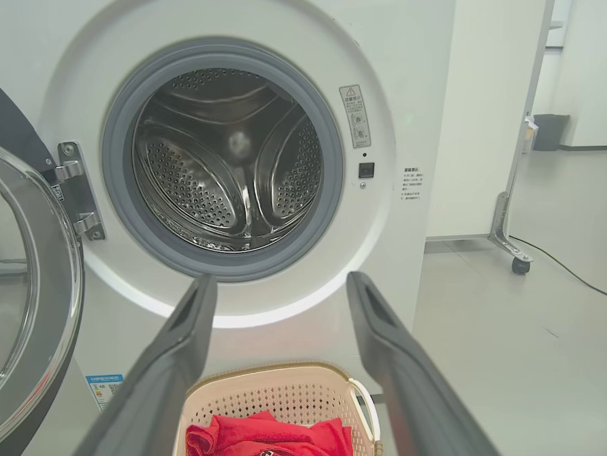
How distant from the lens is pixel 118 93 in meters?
0.397

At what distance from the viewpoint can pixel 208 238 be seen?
1.568 ft

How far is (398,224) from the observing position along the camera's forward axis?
46.4cm

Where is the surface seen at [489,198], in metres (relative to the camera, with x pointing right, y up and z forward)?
(0.631, 0.098, 1.185)

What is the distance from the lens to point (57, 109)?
1.262 feet

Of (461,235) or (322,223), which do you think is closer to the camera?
(322,223)

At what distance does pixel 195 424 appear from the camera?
19.71 inches

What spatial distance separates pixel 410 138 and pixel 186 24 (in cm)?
29.2

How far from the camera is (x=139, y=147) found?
44.2 cm

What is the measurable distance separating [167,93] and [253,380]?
441 mm

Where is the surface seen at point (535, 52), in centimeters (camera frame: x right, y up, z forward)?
(66.8, 50.4, 101.3)

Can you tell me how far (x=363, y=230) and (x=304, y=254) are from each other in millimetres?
89

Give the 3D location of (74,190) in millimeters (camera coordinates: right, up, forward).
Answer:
(-307, 51, 422)

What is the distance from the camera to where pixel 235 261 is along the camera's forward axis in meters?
0.477

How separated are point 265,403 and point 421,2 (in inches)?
23.32

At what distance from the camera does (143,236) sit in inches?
18.07

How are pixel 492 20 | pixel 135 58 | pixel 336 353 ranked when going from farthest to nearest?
pixel 492 20 > pixel 336 353 > pixel 135 58

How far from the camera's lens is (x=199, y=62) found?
1.281ft

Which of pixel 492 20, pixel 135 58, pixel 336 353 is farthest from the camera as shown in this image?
pixel 492 20

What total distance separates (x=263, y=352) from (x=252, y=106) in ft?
1.225

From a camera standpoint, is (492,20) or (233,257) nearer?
(233,257)

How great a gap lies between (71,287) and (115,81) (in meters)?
0.251

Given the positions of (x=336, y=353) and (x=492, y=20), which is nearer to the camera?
(x=336, y=353)
